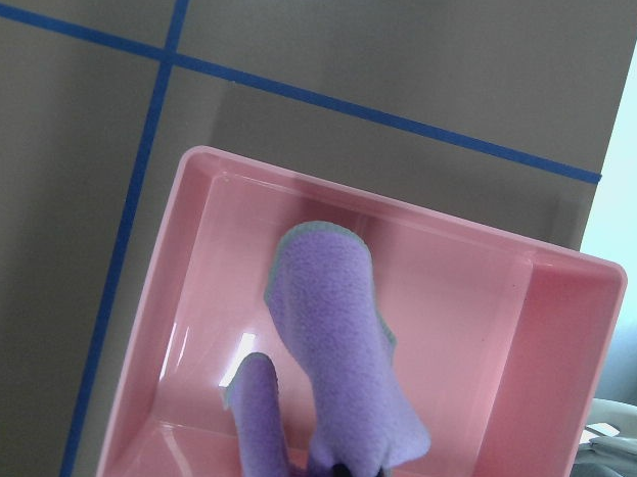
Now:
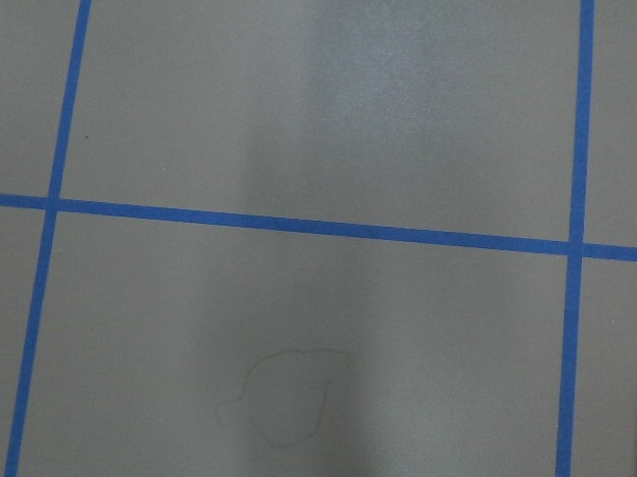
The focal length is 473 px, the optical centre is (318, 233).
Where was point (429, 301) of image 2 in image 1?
[30, 79]
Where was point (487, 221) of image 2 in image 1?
[94, 16]
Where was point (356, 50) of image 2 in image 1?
out of view
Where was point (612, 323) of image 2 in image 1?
[186, 123]
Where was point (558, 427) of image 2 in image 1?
[125, 201]
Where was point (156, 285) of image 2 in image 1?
out of view
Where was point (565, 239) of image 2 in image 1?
[160, 46]
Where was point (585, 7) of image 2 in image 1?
out of view
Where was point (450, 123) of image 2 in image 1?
out of view
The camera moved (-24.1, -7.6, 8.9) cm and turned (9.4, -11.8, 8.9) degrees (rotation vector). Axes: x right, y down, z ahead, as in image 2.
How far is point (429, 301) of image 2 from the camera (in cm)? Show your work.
Same point in image 1: (30, 79)
Lens distortion: small
With the camera's turn undone = (30, 79) rotated by (-9.4, 11.8, -8.9) degrees = (145, 205)
Disparity in x = 145 - 429 = -284 px
Pixels from centre = 145 - 318 = -173 px
Depth = (focal length * move right - pixels from centre * move ahead) / disparity = (473 * (-24.1) - (-173) * 8.9) / (-284) = (-11399.3 - (-1539.7)) / (-284) = -9859.6 / (-284) = 34.7 cm
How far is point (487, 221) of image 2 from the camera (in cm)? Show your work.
Same point in image 1: (94, 16)
Lens distortion: small
With the camera's turn undone = (94, 16) rotated by (-9.4, 11.8, -8.9) degrees = (191, 141)
Disparity in x = 191 - 487 = -296 px
Pixels from centre = 191 - 318 = -127 px
Depth = (focal length * move right - pixels from centre * move ahead) / disparity = (473 * (-24.1) - (-127) * 8.9) / (-296) = (-11399.3 - (-1130.3)) / (-296) = -10269 / (-296) = 34.7 cm
